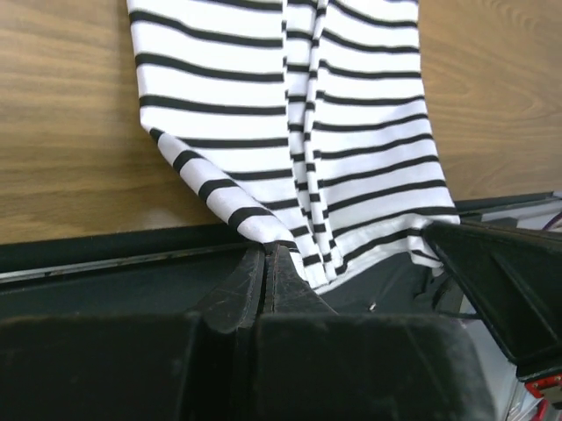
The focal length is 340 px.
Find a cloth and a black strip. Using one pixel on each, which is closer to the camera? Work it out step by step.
Cloth: pixel (284, 105), depth ≈ 20.6 cm
Black strip: pixel (137, 17), depth ≈ 15.7 cm
Depths: 15.7 < 20.6
Closer: black strip
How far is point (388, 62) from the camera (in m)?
0.247
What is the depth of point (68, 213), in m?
0.166
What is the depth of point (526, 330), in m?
0.169
